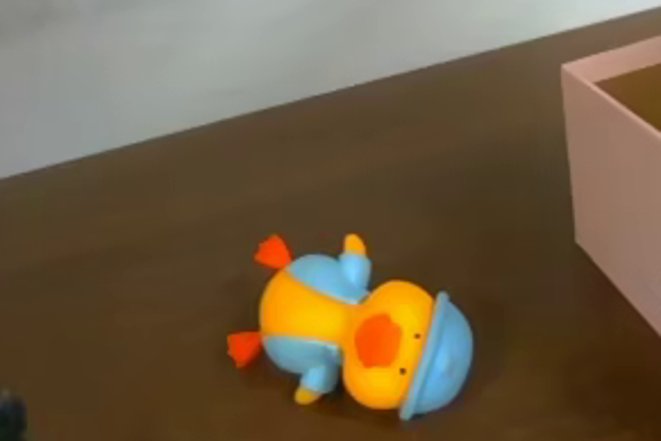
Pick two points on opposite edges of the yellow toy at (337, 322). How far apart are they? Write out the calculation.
Actual size ≈ 9.6 cm
Opposite edges: (262, 297), (469, 366)
Size in pixels = √((469 - 262)² + (366 - 297)²) = 218 px
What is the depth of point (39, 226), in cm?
52.2
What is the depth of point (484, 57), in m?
0.62
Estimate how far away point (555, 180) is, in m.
0.45
